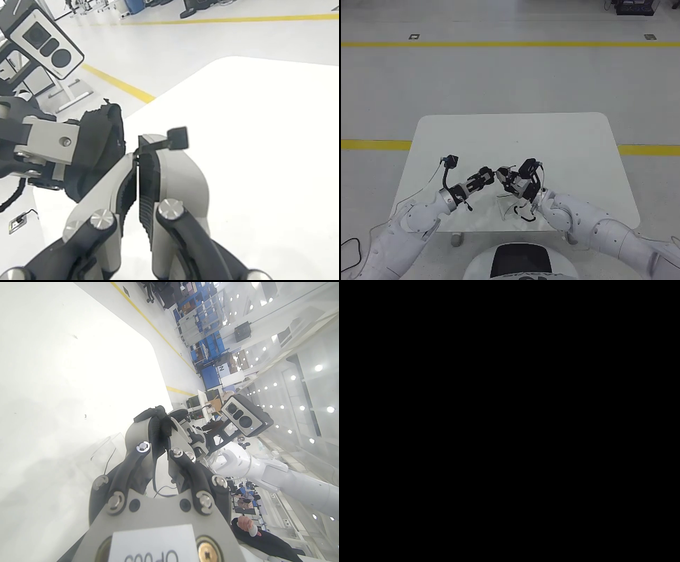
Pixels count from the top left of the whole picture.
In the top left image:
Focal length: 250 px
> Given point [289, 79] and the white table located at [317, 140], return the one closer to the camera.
The white table located at [317, 140], I think.
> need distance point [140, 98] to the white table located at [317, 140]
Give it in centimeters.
Around 200.3 cm.
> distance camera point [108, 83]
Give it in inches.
113.9 in.
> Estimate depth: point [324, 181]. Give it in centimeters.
Somewhere near 32.6 cm.
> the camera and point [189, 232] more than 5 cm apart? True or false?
true
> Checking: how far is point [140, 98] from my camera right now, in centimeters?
Estimated at 228.5 cm.
